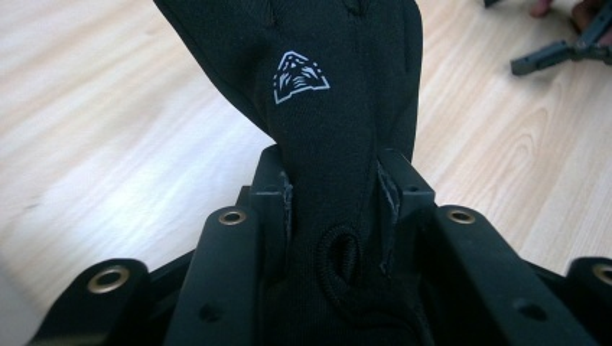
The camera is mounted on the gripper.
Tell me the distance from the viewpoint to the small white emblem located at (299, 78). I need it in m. 0.093 metres
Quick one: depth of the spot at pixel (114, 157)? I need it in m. 0.219 metres
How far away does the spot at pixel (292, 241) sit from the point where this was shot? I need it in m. 0.086 metres
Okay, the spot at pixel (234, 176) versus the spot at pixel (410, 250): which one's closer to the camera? the spot at pixel (410, 250)
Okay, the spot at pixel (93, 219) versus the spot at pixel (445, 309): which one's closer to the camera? the spot at pixel (445, 309)
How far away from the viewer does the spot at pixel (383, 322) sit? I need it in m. 0.083 metres
